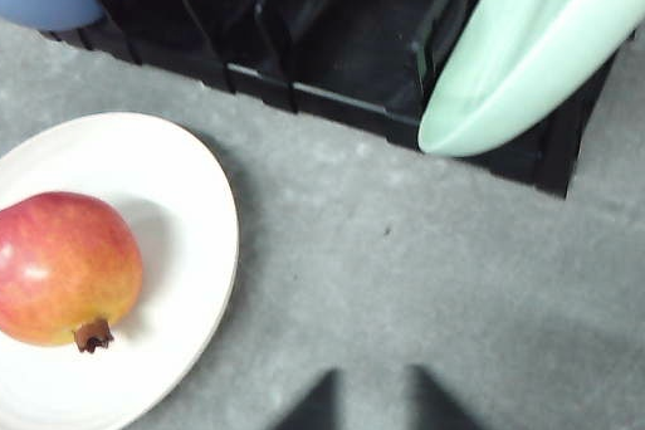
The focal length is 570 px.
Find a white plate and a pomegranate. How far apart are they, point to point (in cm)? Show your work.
White plate: pixel (38, 402), depth ≈ 30.8 cm
Pomegranate: pixel (54, 264), depth ≈ 26.3 cm
Offset in the image plane ≈ 8.3 cm
Depth offset = 30.8 − 26.3 = 4.5 cm
Distance = √(offset in the image plane² + depth offset²) = √(8.3² + 4.5²) = 9.4 cm
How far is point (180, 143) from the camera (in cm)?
33.4
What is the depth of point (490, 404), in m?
0.261
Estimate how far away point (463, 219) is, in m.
0.300
